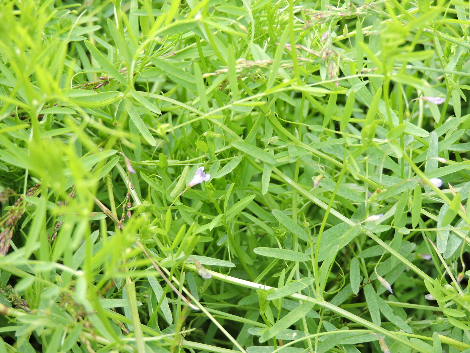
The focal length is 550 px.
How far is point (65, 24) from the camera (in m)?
0.20
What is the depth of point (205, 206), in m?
0.20
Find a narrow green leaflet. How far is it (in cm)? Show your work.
Position in the image: (286, 321)
Edges: (259, 341), (312, 302)
Size in the image = sqrt((312 - 259)**2 + (341 - 302)**2) = 66 px
Real size ~ 1.9 cm
Distance from the camera = focal length * real size / size in the image = 550 * 1.9 / 66 = 15.8 cm
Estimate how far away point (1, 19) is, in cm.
13.3
